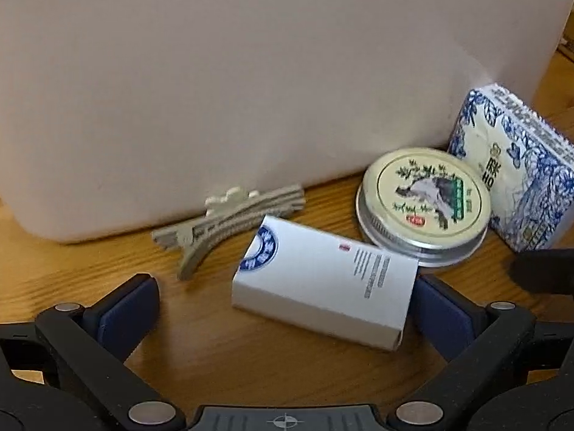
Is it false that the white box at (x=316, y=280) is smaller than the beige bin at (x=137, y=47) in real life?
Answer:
no
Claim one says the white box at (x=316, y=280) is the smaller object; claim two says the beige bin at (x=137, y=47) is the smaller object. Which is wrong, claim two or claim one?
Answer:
claim two
